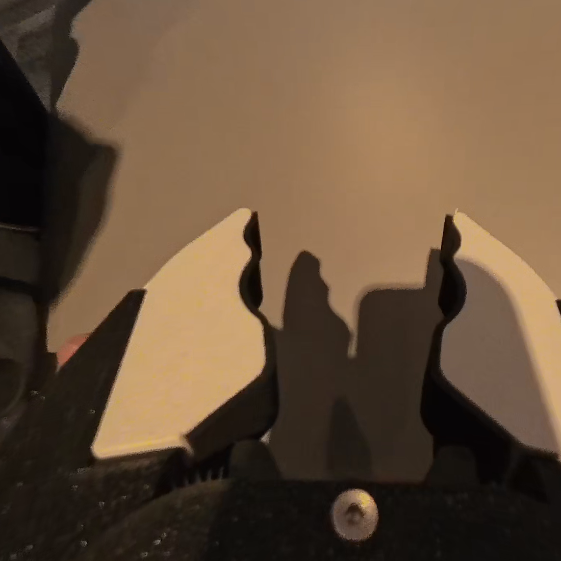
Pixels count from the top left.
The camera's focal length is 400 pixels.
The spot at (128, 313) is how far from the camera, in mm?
92mm.
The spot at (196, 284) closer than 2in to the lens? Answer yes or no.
No.
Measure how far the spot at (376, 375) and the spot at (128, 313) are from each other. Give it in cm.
14.2cm.
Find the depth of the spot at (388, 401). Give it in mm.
196mm.
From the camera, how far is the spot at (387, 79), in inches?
9.4in.
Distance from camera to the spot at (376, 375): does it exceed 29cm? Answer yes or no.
No.
